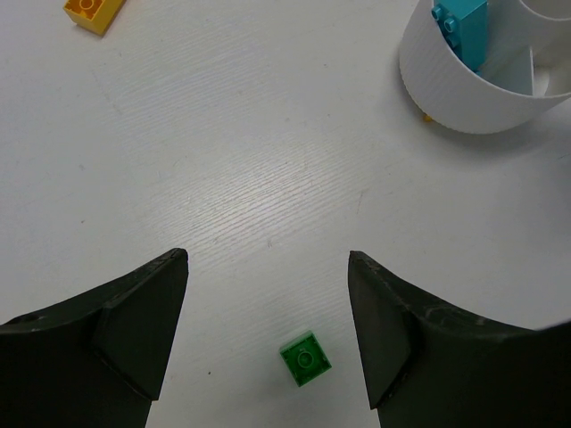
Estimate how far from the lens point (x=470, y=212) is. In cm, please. 33.2 centimeters
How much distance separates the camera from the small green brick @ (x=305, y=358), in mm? 289 millimeters
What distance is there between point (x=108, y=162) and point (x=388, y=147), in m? 0.269 meters
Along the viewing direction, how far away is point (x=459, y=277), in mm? 322 millimeters
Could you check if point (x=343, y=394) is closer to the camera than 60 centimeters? yes
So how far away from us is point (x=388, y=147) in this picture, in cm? 34.0 centimeters
